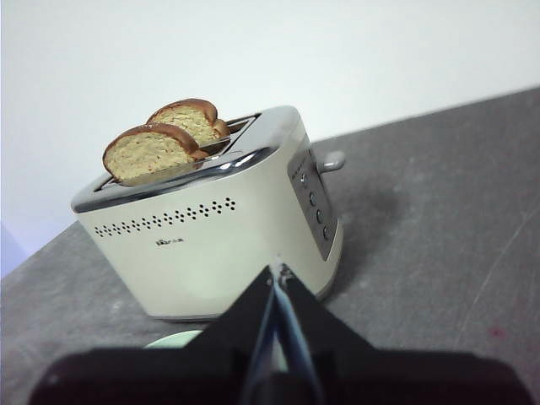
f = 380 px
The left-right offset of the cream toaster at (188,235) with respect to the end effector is 0.081 m left.
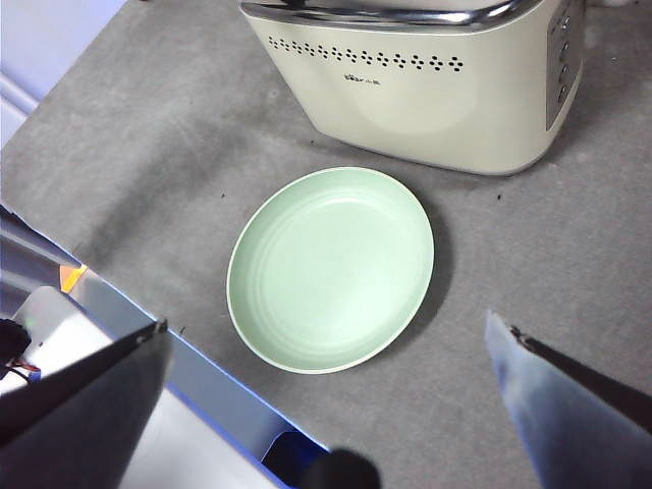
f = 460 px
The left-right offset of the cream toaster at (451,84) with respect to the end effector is 0.080 m right.
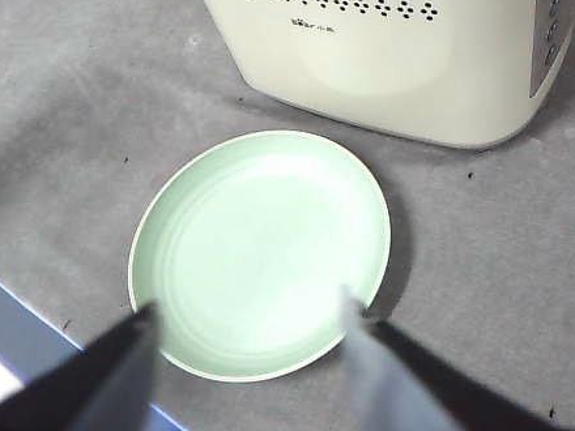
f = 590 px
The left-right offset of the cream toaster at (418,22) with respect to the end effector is 0.091 m right.
